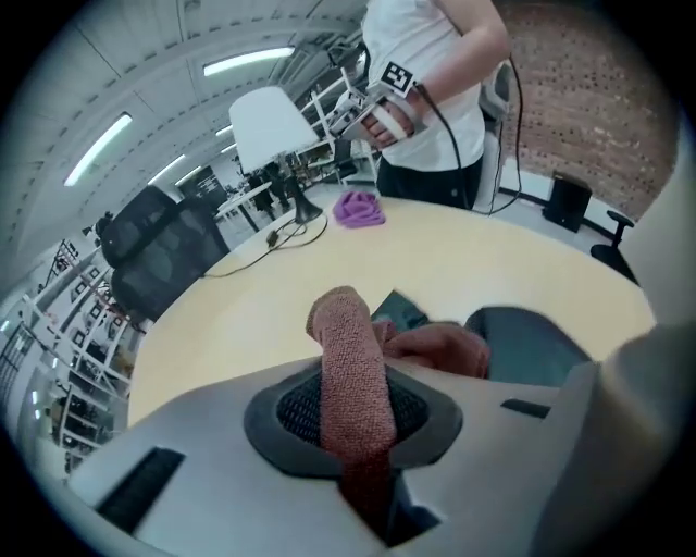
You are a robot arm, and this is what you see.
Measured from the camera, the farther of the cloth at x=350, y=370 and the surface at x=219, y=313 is the surface at x=219, y=313.
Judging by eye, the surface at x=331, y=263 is 29.5 cm from the camera.
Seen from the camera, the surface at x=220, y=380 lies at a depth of 18.6 cm.
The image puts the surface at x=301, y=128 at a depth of 32.5 cm.
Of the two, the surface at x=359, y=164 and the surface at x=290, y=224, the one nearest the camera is the surface at x=290, y=224.
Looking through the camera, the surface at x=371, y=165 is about 249.9 cm away.
